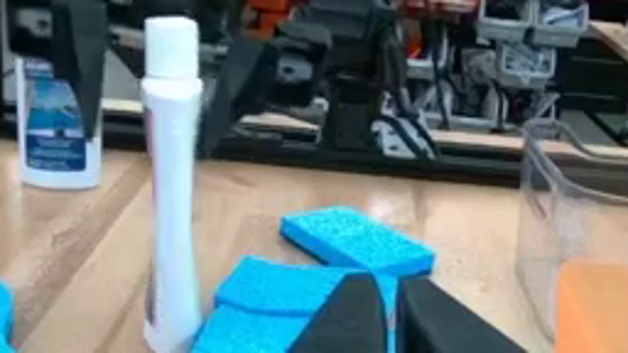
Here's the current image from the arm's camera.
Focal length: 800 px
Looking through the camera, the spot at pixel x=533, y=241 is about 54cm away.
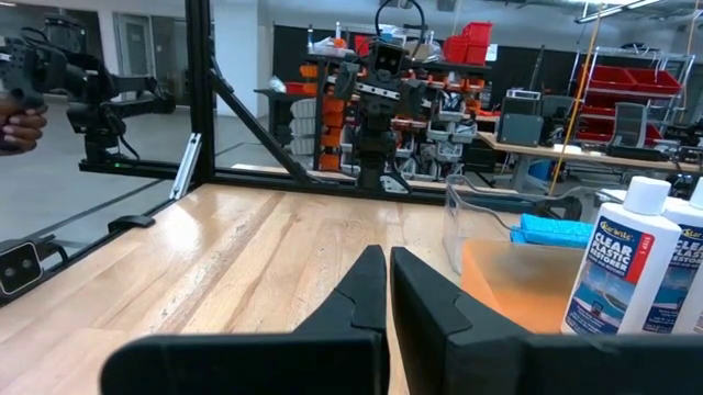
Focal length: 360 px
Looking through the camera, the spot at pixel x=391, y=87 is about 57cm away.
